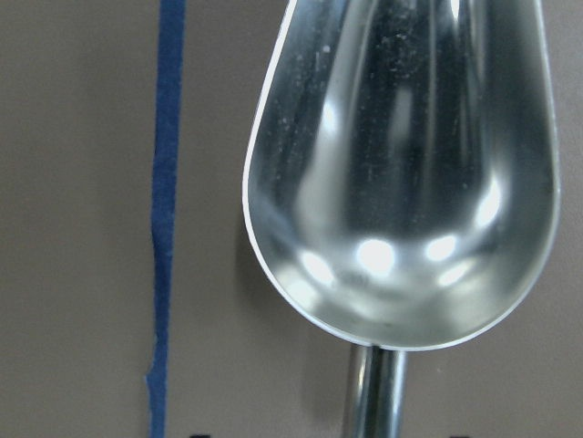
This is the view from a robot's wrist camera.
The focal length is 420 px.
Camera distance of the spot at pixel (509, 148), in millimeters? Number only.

156

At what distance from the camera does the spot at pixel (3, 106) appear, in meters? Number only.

0.167

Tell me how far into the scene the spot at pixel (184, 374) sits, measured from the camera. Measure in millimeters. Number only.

184

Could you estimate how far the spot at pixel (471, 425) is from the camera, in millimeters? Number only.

188

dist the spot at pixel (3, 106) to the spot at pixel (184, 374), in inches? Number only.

5.2

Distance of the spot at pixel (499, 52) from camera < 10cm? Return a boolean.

False

